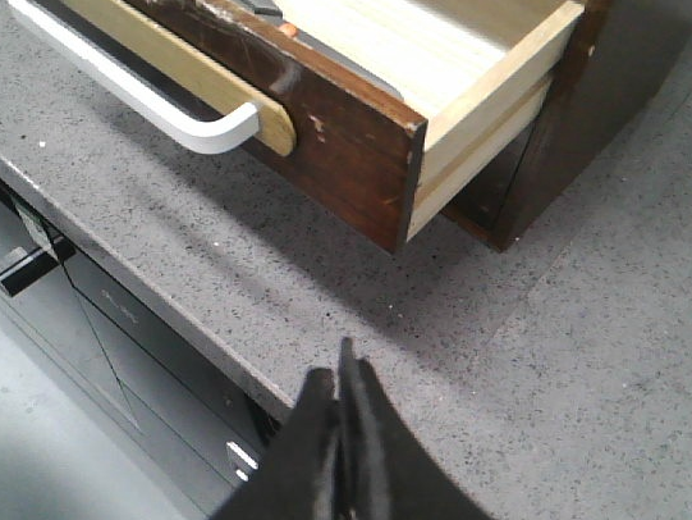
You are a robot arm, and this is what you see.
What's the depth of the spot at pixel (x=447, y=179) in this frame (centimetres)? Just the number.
28.3
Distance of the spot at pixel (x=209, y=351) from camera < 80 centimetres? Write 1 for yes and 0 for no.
1
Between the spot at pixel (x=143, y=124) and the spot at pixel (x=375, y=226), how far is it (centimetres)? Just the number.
27.1
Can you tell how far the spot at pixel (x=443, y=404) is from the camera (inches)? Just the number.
14.2
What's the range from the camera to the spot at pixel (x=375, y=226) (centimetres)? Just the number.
27.8
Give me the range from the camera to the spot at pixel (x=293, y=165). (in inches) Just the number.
11.6
